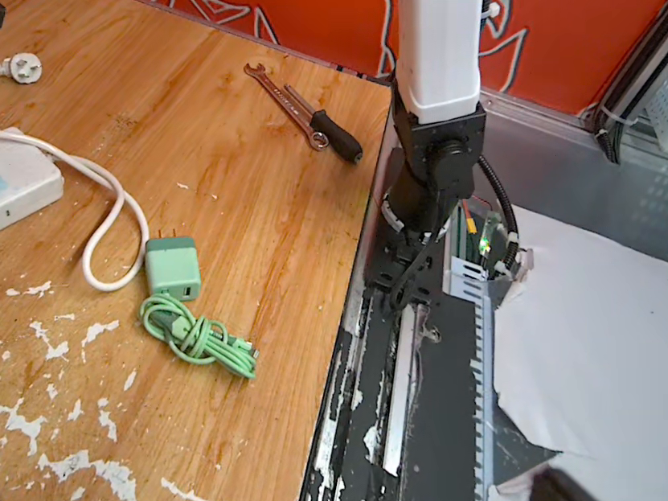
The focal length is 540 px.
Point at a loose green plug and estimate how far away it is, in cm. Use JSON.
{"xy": [173, 264], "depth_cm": 44.1}
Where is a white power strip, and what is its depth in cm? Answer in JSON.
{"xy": [14, 172], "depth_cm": 47.1}
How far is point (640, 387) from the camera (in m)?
0.475
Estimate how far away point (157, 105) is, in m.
0.618
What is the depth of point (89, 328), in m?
0.418
